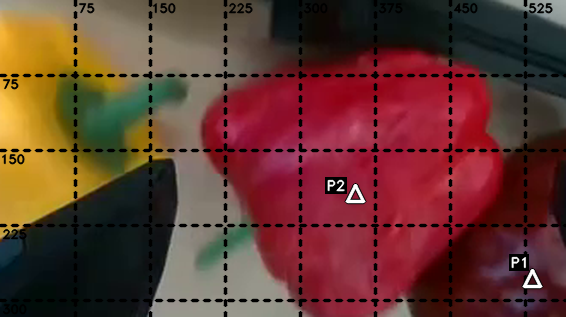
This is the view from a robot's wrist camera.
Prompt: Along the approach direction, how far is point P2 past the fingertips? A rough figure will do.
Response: 24 millimetres.

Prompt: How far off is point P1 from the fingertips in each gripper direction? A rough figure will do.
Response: Right: 50 millimetres, down: 50 millimetres and forward: 37 millimetres.

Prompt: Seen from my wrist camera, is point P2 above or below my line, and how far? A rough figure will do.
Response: Down: 14 millimetres.

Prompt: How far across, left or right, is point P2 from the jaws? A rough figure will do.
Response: Left: 3 millimetres.

